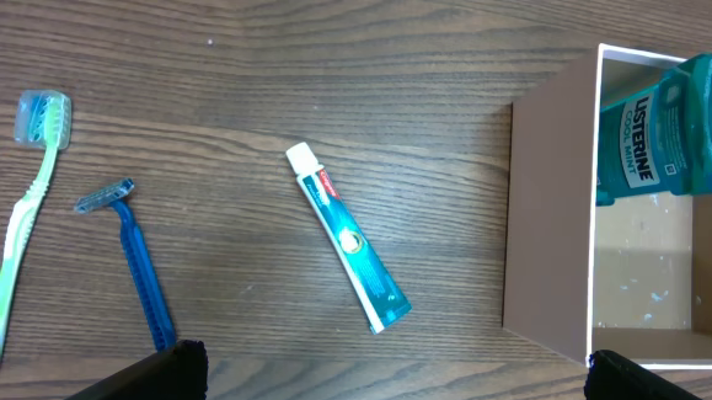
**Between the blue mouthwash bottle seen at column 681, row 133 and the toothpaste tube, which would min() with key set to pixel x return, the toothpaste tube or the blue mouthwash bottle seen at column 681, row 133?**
the toothpaste tube

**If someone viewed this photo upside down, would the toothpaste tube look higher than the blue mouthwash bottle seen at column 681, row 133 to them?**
yes

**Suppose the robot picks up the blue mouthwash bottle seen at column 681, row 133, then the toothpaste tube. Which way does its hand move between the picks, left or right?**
left

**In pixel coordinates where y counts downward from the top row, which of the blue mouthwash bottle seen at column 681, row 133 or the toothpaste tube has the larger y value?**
the toothpaste tube

